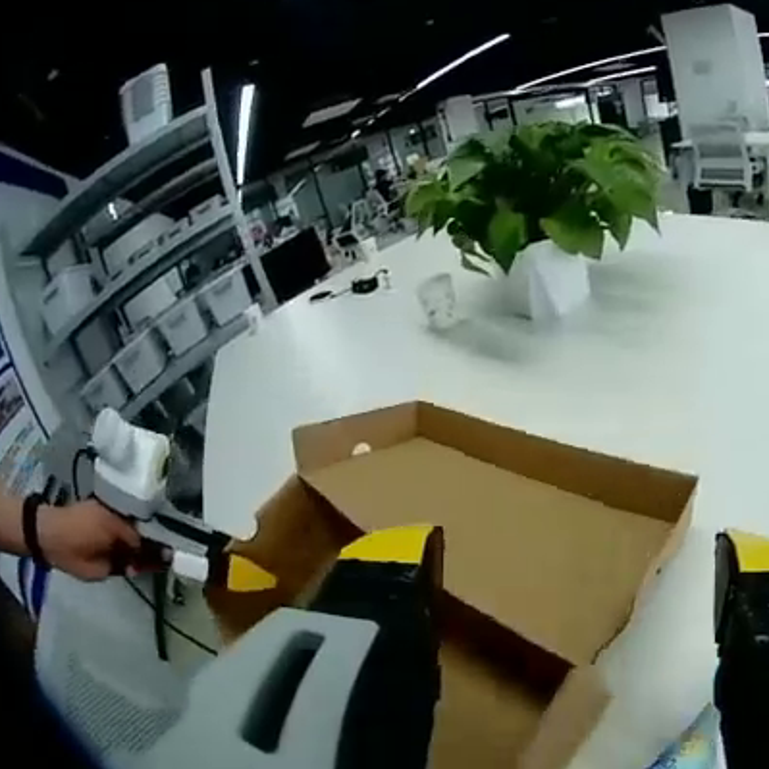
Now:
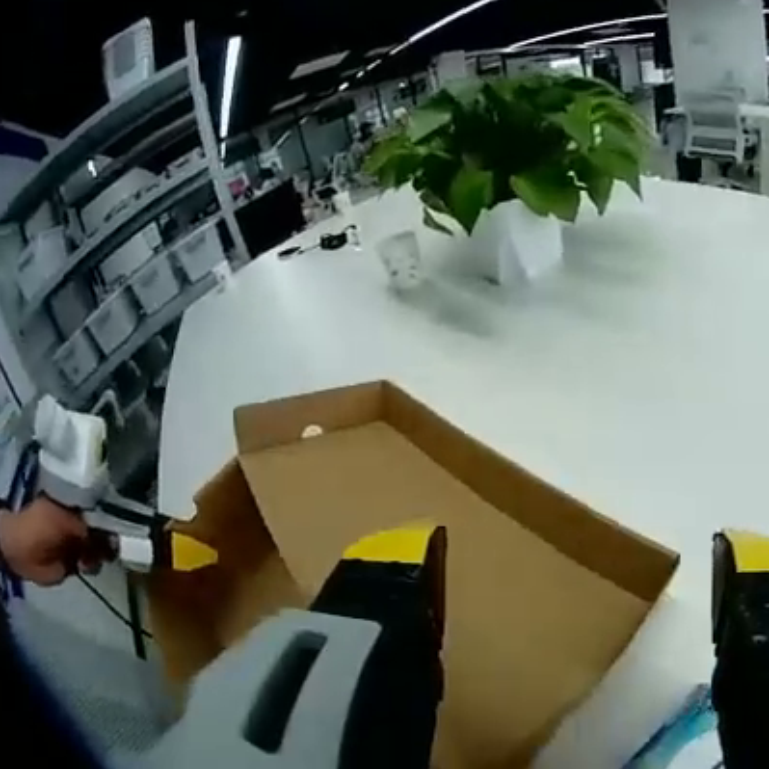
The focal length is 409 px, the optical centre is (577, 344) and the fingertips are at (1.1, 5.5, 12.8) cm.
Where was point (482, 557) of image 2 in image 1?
[533, 536]
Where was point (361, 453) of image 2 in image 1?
[413, 463]
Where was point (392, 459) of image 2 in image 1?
[443, 466]
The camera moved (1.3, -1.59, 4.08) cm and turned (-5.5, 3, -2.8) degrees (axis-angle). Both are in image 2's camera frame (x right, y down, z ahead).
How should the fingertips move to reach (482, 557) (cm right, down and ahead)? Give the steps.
Same point in image 1: (533, 536)
Lens distortion: too large to triangulate
Depth ≈ 20.7 cm
Right of the camera ≈ -5.5 cm
Down from the camera ≈ 12.3 cm
Offset = (right, down, depth) − fingertips = (-5.5, 12.3, 20.7) − (1.1, 5.5, 12.8) = (-6.6, 6.8, 7.9) cm
If I closed now, would that point be between the fingertips? no
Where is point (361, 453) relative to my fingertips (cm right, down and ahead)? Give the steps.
Same point in image 1: (413, 463)
Lens distortion: too large to triangulate
Depth ≈ 28.4 cm
Right of the camera ≈ -17.2 cm
Down from the camera ≈ 8.7 cm
Offset = (right, down, depth) − fingertips = (-17.2, 8.7, 28.4) − (1.1, 5.5, 12.8) = (-18.3, 3.2, 15.6) cm
If I closed now, would that point be between the fingertips? no
